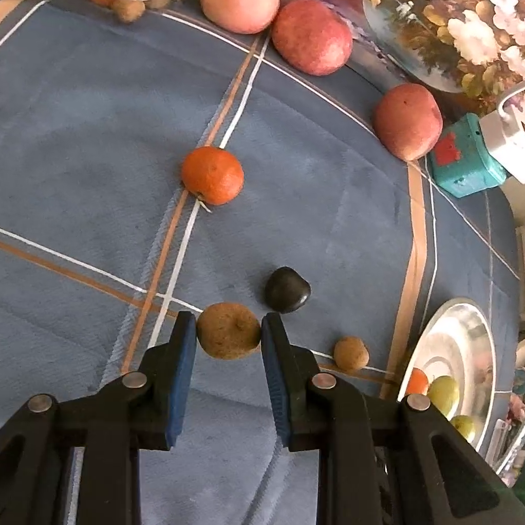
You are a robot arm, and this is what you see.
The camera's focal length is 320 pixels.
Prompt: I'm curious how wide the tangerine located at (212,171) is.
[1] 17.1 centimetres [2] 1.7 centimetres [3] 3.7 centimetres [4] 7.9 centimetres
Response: 3

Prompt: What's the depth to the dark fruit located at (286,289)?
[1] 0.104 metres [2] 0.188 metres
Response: 2

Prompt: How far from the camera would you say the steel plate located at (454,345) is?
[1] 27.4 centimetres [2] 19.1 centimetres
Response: 1

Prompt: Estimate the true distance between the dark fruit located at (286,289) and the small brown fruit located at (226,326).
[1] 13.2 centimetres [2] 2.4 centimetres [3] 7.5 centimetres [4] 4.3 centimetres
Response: 3

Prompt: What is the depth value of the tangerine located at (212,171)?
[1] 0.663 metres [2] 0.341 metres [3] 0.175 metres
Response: 3

